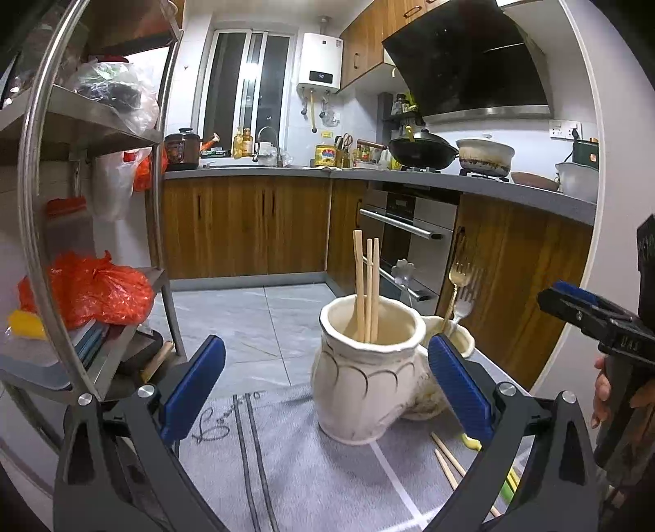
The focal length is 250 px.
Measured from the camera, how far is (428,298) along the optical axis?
0.791 meters

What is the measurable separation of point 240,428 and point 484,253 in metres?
0.646

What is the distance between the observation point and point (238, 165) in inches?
70.28

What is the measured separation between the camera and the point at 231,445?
19.0cm

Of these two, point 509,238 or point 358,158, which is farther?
point 358,158

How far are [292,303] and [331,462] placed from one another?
135.4 cm

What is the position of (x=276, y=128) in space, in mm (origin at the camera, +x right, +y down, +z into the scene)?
(-420, -1233, 1942)

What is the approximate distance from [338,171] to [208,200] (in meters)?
0.798

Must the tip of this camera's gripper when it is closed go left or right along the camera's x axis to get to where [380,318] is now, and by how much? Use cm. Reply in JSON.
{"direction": "right", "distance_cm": 5.2}

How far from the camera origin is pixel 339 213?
4.914ft

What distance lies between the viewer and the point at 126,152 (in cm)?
58.4

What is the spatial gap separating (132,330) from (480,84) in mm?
1586

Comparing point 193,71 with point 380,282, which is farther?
point 193,71

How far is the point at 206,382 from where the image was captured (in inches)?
3.36

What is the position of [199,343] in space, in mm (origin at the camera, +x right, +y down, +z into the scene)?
(-593, 359, 1061)

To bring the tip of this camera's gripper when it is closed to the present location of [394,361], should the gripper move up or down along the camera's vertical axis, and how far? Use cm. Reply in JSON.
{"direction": "down", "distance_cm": 3.1}

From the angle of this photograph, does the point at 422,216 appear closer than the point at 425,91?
Yes

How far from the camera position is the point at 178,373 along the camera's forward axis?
0.244ft

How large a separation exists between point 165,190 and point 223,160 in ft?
2.248

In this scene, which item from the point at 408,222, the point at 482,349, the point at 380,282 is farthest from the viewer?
the point at 380,282

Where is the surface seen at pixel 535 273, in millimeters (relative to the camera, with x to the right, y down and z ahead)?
(468, 12, 413)

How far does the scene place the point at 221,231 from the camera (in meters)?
1.468

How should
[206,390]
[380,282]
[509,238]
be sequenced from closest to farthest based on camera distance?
[206,390] < [509,238] < [380,282]

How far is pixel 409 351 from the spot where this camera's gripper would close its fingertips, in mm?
74

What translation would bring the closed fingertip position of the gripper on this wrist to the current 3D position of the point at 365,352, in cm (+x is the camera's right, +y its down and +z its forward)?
(2.8, 2.1, 3.0)

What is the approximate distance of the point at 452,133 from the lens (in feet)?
3.992

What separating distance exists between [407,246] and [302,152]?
147.2 cm
